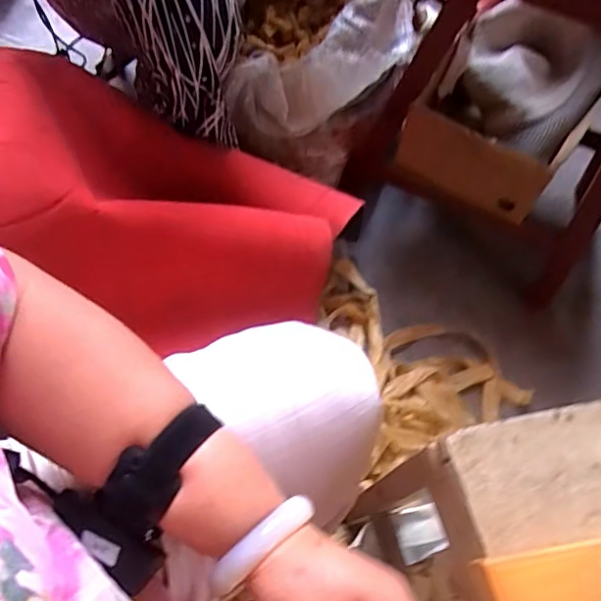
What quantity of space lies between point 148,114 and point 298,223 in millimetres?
246

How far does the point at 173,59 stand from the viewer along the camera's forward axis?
24.98 inches

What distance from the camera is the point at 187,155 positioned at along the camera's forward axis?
76.7cm

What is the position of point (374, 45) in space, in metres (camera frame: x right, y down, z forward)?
(0.094, -0.349, 0.847)

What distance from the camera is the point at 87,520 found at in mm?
310

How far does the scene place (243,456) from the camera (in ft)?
1.027

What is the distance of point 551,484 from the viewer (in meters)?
0.381

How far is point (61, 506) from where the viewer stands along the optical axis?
0.316m

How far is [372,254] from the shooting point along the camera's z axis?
97.3cm

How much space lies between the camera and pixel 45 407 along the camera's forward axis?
0.279m

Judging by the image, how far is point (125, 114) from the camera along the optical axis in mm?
745

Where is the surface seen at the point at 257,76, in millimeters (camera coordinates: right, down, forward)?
(-69, -308, 831)

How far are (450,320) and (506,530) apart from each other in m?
0.614

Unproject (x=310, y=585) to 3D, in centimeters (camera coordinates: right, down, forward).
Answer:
(0.3, 14.3, 27.3)

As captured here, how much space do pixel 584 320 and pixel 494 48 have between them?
0.418 metres

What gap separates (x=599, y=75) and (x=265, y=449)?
0.744 meters

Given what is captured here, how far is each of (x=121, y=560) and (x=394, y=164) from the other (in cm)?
72.5

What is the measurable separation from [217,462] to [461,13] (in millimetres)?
681
